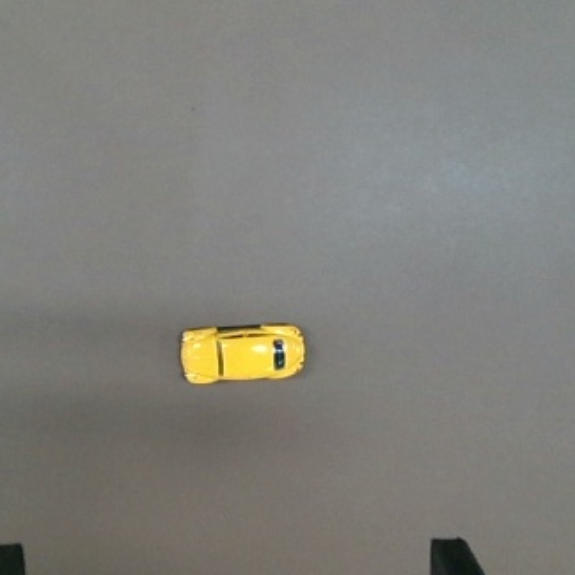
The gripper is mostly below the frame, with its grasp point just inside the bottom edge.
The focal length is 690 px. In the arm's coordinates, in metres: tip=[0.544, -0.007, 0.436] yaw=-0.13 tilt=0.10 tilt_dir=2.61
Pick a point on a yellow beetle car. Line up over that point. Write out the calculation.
Yellow beetle car: at (249, 352)
Going straight down, the gripper lands at: (303, 331)
Gap right in the image ≈ -0.043 m
Gap up in the image ≈ -0.015 m
Image right, in the arm's axes = (cos(yaw), sin(yaw)) = (cos(-0.13), sin(-0.13)) = (0.992, -0.130)
Image up, in the arm's axes = (-sin(yaw), cos(yaw)) = (0.130, 0.992)
Move = gap right × image right + gap up × image up = -0.043 × (0.992, -0.130) + (-0.015) × (0.130, 0.992) = (-0.045, -0.009) m
Target = tip + move = (0.544, -0.007) + (-0.045, -0.009) = (0.499, -0.016) m
Length of the move = √((-0.045)² + (-0.009)²) = 0.046 m
Lined up before moving (within 0.02 m)? 0.046 ≥ 0.02, so no
